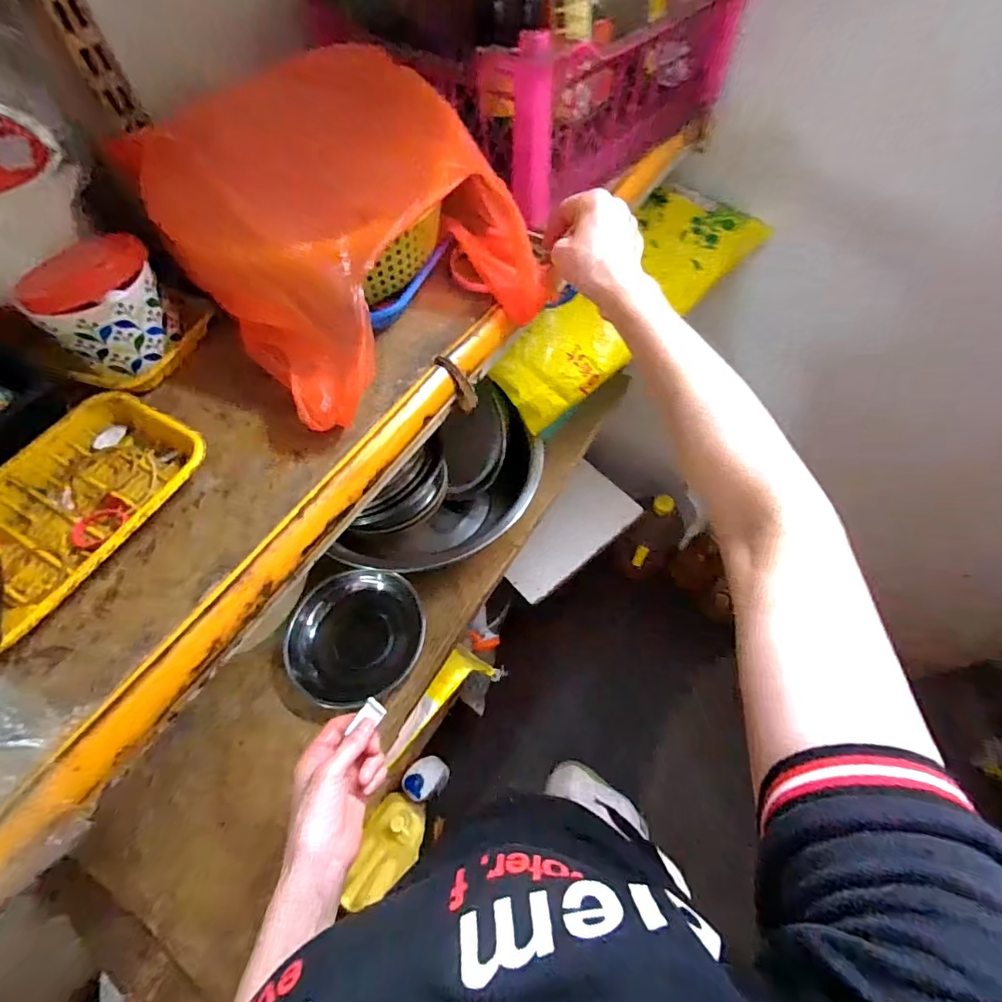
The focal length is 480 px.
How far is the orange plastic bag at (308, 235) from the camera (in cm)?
38.9
